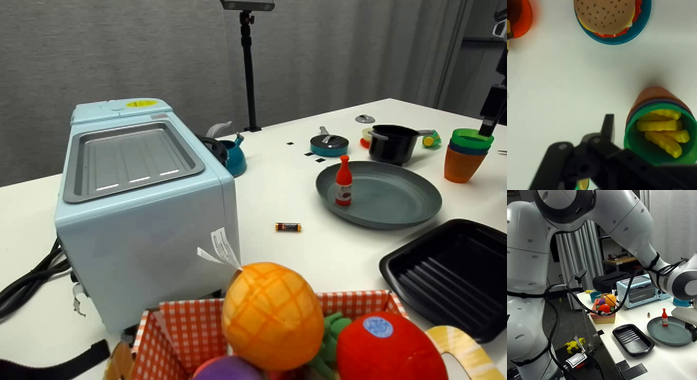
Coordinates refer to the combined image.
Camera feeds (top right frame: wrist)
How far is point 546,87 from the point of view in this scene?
1.052ft

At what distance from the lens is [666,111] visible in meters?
0.211

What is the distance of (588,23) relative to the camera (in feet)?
0.704

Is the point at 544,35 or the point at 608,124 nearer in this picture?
the point at 608,124

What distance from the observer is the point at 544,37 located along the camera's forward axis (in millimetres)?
292

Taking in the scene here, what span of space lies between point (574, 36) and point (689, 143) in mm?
207

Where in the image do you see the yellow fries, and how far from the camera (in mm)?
(659, 125), 216 mm

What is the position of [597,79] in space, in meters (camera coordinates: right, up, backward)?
(-0.006, 0.023, -0.300)

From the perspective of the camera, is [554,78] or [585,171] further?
[554,78]

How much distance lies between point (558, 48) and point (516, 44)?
0.062 m

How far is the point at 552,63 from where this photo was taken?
11.97 inches

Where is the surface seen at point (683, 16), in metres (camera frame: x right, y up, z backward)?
(0.107, 0.104, -0.244)

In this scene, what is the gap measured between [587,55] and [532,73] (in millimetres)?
92

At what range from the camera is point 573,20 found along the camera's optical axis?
0.275 meters

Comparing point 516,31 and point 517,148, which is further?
point 517,148

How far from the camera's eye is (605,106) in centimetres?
31.4

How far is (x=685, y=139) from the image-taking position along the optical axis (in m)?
0.199

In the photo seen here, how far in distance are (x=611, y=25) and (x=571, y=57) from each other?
0.102 m
